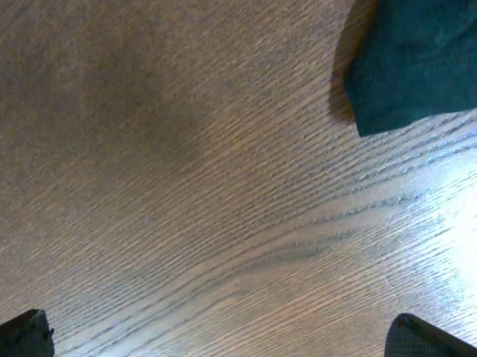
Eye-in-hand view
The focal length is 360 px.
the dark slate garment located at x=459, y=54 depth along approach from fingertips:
8.1 cm
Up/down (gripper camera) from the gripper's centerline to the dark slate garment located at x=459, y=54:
up
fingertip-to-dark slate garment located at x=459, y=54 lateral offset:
right: 9.5 cm
